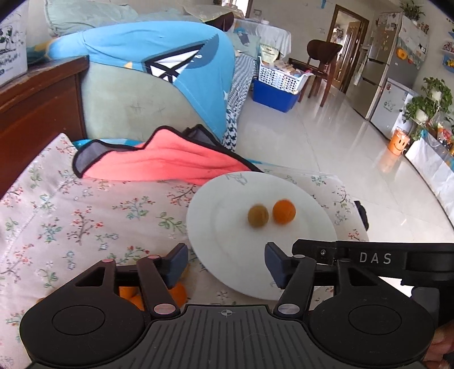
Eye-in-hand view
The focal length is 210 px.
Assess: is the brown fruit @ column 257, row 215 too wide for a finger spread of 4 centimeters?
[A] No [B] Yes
A
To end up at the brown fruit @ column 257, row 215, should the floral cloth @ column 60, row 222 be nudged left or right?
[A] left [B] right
B
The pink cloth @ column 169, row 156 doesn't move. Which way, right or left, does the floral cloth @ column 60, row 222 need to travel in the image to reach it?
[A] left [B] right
B
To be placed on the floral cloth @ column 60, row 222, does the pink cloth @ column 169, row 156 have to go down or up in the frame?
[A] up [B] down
B
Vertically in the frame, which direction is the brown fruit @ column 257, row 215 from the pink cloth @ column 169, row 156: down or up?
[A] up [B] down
B
